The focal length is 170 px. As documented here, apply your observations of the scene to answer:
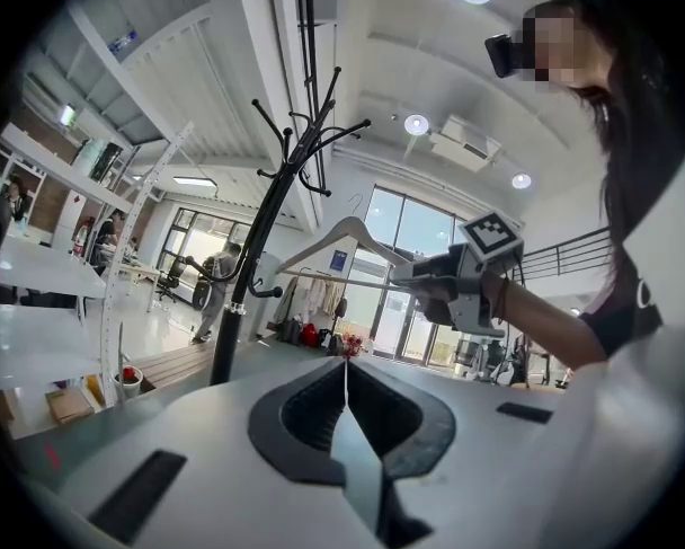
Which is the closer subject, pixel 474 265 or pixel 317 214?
pixel 474 265

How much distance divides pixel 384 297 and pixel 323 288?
1493mm

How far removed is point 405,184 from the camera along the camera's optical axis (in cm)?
410.3

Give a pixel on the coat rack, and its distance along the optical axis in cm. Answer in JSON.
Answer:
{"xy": [248, 268], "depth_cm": 36.0}

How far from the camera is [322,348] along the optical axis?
3.206m

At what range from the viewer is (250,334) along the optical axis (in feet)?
10.167

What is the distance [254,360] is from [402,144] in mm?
5751

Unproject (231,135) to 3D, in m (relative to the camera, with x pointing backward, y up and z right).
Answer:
(-1.659, 1.864, -1.499)

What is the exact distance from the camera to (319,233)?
382.2 centimetres

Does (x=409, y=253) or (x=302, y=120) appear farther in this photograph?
(x=409, y=253)

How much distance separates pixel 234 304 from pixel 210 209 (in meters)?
5.275

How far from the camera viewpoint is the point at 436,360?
3.808 m

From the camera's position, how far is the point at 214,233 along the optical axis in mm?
3996

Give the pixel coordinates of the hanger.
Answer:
(337, 235)

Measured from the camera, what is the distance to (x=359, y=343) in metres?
3.463

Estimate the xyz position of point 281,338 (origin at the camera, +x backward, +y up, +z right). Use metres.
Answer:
(-3.028, -1.227, -1.167)

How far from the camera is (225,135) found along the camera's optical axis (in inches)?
65.05

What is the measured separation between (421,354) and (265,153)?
5155 mm

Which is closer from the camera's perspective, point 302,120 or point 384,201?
point 302,120
